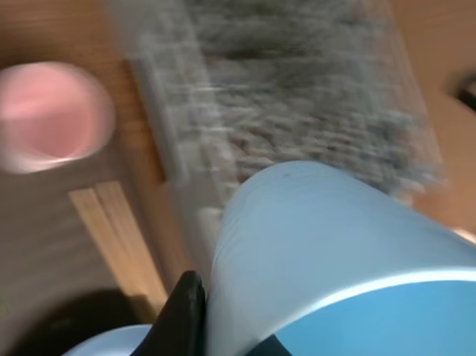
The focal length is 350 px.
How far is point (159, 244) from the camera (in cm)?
37.3
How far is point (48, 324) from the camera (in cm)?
29.2
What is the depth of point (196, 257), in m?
0.370
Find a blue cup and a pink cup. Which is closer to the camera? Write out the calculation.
Blue cup: pixel (346, 251), depth ≈ 6.0 cm
Pink cup: pixel (42, 117), depth ≈ 26.0 cm
Depths: 6.0 < 26.0
Answer: blue cup
